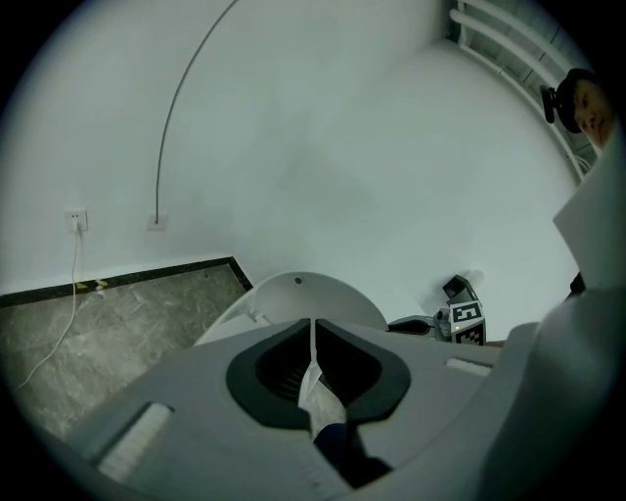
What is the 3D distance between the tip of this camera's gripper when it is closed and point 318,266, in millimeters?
738

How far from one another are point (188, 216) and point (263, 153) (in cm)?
48.1

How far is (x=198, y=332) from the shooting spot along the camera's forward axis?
0.627 meters

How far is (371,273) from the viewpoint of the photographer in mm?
736

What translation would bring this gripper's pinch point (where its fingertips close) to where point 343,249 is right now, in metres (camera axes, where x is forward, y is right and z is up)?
(0.673, 0.161, 0.054)

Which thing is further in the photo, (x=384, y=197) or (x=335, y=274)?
(x=335, y=274)

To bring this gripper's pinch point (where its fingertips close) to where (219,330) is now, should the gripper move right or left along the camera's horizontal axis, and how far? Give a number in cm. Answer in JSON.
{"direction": "left", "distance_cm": 29.3}

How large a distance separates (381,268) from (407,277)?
13.9 cm

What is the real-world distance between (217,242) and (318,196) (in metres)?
0.711

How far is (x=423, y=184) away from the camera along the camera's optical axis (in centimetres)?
59.6

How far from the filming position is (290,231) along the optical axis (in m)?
0.896

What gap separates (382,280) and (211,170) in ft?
3.138

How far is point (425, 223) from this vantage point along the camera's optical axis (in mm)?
613

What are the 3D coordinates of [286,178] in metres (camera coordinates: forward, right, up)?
(0.880, -0.166, 0.449)

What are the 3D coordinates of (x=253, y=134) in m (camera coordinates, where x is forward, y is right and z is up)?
(0.516, -0.250, 0.492)

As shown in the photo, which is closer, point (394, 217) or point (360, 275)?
point (394, 217)

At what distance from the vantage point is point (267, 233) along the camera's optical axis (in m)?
0.965

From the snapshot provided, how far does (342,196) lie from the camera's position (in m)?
0.761

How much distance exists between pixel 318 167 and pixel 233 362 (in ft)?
2.999

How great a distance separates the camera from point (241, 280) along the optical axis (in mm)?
1101

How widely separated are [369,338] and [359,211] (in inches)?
29.03

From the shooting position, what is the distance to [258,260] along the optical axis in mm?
1013

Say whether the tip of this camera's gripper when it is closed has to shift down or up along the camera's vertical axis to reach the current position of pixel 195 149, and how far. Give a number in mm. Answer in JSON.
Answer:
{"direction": "up", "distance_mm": 421}

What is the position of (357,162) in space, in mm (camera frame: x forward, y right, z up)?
(711, 243, 464)
